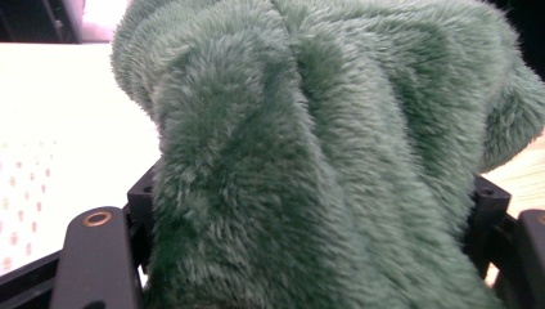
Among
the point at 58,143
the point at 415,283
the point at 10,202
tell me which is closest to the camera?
the point at 415,283

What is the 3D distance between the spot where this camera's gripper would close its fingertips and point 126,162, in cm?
19.9

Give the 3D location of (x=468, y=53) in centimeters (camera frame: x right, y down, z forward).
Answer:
(4.5, -2.3, 6.4)

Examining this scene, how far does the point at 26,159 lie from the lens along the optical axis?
0.776 ft

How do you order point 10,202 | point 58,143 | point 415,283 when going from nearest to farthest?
point 415,283 → point 10,202 → point 58,143

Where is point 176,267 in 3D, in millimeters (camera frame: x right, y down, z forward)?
(-22, 26, 63)

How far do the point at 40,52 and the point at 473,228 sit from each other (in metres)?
0.442

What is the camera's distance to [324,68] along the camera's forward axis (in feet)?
0.204

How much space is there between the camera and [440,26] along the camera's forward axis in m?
0.064

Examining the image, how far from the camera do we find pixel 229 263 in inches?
2.37

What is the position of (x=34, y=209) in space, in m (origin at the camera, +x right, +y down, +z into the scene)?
(-0.182, 0.041, 0.210)

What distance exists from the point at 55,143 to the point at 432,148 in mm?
300

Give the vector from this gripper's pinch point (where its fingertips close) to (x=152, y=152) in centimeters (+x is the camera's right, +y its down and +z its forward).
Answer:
(-12.4, -0.4, 15.1)

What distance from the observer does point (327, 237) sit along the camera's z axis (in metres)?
0.057

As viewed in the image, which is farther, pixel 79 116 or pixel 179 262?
pixel 79 116

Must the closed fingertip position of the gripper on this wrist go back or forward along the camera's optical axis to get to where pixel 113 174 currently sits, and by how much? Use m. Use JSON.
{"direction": "forward", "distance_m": 0.130}

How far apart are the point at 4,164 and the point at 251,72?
0.276 meters

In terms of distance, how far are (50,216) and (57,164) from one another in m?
0.052

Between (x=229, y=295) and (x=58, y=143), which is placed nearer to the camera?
(x=229, y=295)

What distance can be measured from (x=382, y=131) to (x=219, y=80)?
0.038m

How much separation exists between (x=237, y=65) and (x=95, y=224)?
0.183ft

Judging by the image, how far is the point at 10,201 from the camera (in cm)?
21.1

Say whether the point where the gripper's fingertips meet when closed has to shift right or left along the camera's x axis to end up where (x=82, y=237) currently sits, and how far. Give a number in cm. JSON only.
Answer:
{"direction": "left", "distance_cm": 5.6}

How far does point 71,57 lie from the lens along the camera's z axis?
334 mm

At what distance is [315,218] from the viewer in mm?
58

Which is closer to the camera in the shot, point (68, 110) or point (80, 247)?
point (80, 247)

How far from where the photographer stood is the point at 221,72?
2.48 inches
